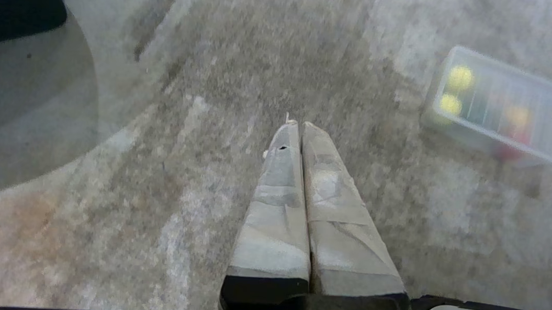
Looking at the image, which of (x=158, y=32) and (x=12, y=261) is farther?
(x=158, y=32)

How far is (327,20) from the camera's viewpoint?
0.823m

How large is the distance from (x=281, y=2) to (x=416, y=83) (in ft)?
1.242

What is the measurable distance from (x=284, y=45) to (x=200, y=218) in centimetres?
43.5

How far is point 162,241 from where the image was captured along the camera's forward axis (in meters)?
0.621

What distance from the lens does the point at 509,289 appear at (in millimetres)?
666

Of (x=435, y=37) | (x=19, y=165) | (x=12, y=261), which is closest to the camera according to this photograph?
(x=12, y=261)

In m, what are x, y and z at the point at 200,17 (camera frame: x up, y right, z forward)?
(0.325, -0.178, 0.785)

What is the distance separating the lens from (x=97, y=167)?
65.0 centimetres

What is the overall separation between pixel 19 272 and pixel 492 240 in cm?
89.5

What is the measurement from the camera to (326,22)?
82.0cm

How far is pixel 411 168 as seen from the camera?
72.3 centimetres

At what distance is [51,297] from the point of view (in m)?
0.572

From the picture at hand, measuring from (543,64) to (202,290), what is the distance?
96.5 centimetres

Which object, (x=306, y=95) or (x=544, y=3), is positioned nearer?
(x=306, y=95)

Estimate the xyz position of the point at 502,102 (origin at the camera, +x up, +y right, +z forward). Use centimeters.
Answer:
(11.3, 48.8, 73.6)

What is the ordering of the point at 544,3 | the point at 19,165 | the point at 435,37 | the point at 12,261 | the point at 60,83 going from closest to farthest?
1. the point at 12,261
2. the point at 19,165
3. the point at 60,83
4. the point at 435,37
5. the point at 544,3

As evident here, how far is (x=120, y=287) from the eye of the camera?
1.933 ft

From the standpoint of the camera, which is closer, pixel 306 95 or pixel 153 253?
pixel 153 253

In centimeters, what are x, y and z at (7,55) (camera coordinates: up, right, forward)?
(21.6, -58.0, 70.3)

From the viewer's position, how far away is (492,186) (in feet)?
2.399

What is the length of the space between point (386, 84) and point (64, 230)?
731 mm

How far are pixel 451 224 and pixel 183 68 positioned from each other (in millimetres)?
651
